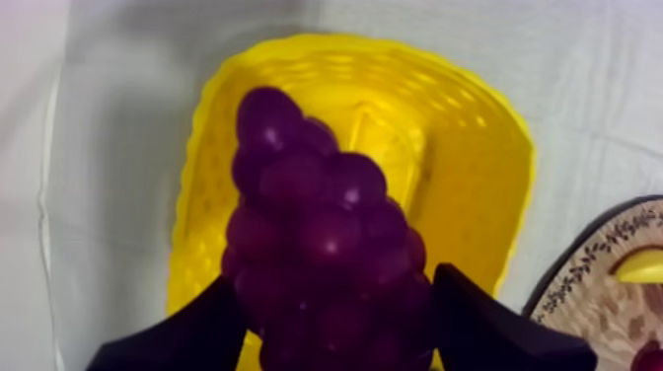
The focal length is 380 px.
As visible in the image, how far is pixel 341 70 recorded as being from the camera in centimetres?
25.0

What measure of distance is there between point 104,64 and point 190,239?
22.2cm

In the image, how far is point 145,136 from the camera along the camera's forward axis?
1.037ft

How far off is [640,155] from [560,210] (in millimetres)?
115

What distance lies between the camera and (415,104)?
0.936 feet

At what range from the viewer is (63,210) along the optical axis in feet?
1.095

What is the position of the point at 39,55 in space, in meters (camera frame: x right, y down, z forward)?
(-0.307, -0.140, 0.297)

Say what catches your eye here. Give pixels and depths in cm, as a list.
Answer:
- yellow basket (463, 178): 26.2 cm

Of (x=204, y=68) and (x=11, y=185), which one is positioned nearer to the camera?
(x=204, y=68)

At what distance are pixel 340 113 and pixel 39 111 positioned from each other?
1.052 ft

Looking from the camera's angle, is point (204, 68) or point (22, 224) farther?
point (22, 224)

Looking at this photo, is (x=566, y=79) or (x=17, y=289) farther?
(x=17, y=289)

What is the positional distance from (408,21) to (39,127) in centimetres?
38.6

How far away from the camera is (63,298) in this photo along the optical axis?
1.156ft

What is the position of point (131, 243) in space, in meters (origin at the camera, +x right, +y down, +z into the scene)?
(-0.194, 0.053, 0.333)

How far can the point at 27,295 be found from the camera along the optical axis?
14.04 inches

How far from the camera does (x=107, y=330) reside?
353 millimetres

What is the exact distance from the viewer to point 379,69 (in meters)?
0.236
